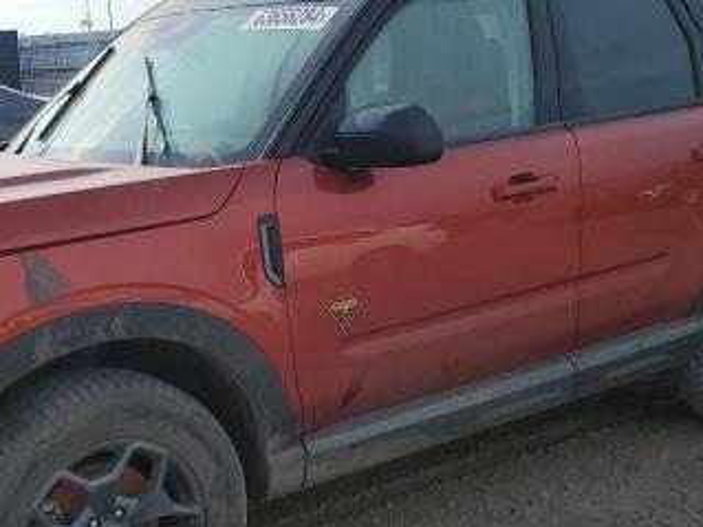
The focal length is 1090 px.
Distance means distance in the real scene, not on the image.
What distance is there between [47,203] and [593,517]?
2.25m

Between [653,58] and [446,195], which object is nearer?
[446,195]

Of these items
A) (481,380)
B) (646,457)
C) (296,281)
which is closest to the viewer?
(296,281)

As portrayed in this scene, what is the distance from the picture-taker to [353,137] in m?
3.04

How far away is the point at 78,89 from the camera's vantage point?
162 inches

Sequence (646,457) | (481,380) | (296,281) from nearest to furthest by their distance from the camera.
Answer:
(296,281) < (481,380) < (646,457)

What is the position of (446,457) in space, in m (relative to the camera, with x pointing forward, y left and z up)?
(4.39, -0.38, -0.78)

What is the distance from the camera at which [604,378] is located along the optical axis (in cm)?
405

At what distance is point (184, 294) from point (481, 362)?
1.19 m

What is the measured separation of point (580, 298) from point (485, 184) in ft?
2.09

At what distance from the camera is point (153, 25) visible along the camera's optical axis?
4.07 metres

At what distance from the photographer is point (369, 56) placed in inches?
132

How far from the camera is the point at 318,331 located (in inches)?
123

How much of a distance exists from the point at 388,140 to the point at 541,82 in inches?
40.3

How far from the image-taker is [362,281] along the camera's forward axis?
3.19 meters

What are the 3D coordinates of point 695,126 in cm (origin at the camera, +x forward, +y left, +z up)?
(423, -127, 50)

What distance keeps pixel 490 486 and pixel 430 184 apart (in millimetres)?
1347

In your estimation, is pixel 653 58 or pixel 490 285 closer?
pixel 490 285

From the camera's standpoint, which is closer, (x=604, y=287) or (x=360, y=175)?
(x=360, y=175)

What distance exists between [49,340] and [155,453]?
1.45 feet

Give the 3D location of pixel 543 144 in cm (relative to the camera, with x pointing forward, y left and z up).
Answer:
(373, -63, 39)

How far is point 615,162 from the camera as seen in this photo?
3915 millimetres

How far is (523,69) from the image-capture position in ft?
12.5
